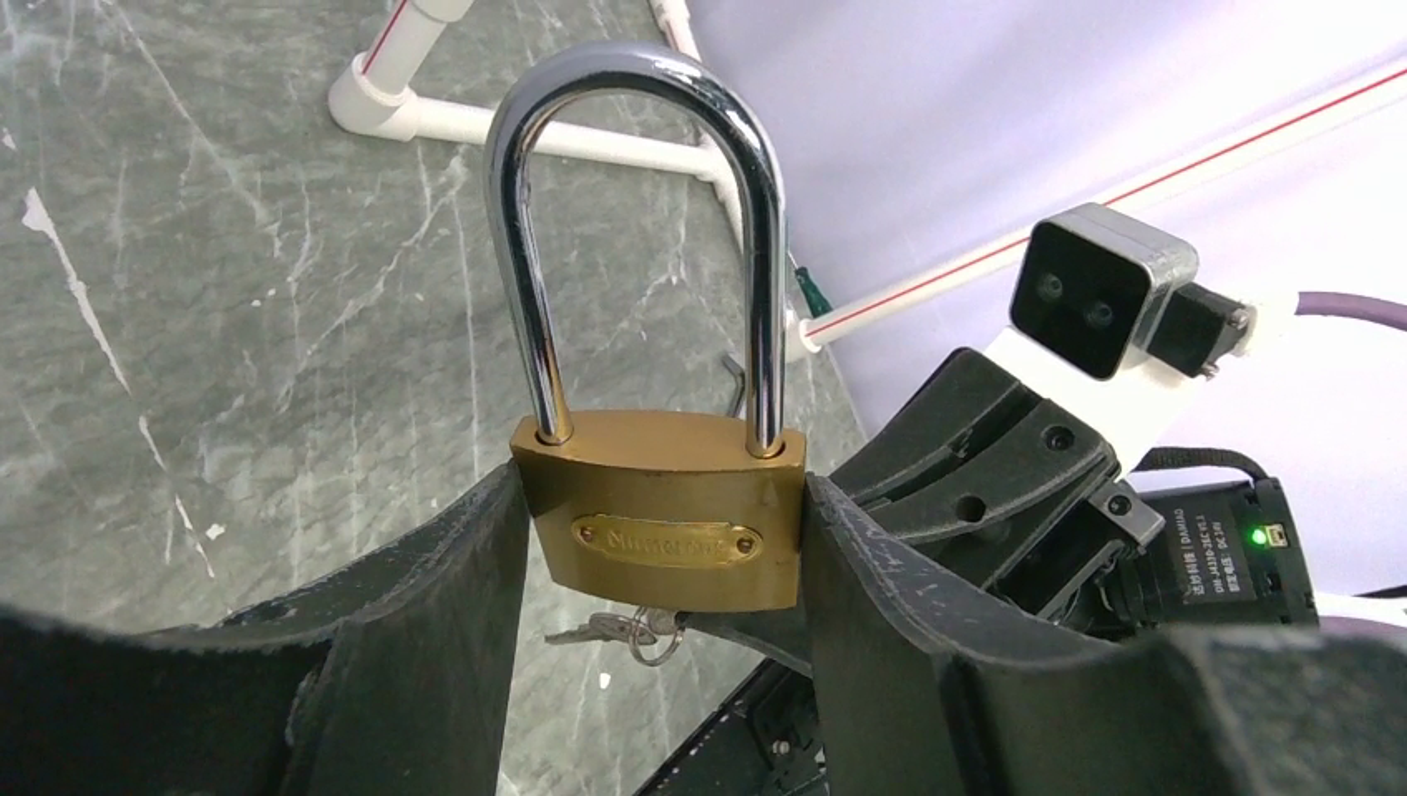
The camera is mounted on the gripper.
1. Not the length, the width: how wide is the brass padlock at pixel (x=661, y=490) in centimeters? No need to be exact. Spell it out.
Five centimetres.
